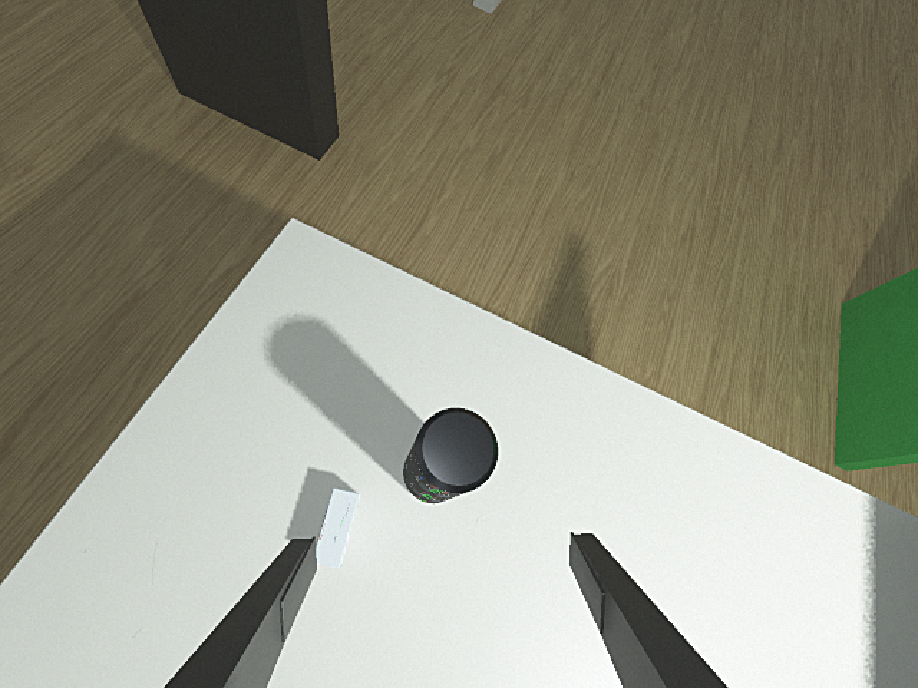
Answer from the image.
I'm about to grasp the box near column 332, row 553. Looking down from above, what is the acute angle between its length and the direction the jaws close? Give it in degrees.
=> ~78 degrees.
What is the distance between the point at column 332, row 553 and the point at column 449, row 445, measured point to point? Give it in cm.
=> ~14.5 centimetres.
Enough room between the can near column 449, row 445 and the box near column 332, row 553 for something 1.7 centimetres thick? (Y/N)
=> Y.
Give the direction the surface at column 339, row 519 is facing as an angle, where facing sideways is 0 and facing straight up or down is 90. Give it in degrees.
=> ~90 degrees.
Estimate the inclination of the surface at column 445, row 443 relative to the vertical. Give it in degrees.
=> ~90 degrees.
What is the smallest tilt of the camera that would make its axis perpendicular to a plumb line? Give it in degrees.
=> ~65 degrees.
